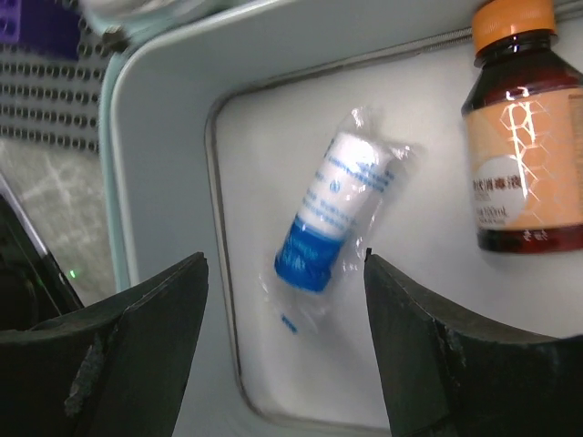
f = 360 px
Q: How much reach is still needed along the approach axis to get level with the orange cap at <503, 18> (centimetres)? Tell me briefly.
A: Close to 6.5 centimetres.
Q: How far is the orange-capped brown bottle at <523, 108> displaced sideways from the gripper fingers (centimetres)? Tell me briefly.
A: 8.7 centimetres to the right, roughly.
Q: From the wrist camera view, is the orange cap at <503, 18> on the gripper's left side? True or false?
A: False
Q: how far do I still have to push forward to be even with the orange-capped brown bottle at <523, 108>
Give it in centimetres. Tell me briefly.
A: It's 3.2 centimetres.
